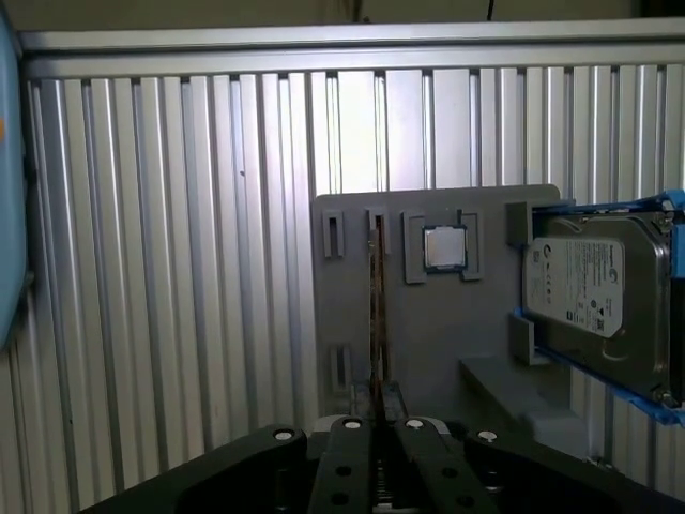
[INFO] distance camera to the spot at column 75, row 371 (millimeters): 354
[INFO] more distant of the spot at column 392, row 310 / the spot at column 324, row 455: spot at column 392, row 310
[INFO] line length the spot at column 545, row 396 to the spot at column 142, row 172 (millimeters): 386
